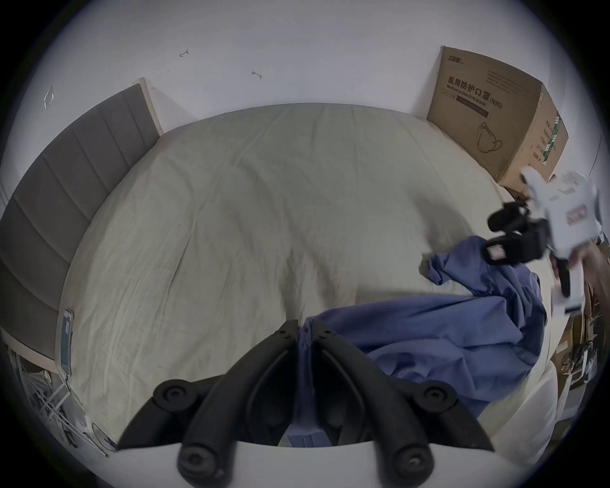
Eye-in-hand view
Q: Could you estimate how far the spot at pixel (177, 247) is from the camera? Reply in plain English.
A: 0.242m from the camera.
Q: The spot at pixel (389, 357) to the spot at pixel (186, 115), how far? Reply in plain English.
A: I'd say 1.177m.
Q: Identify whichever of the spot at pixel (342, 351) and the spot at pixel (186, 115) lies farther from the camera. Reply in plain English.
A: That's the spot at pixel (186, 115).
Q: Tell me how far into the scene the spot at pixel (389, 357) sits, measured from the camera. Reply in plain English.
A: That's 0.136m.
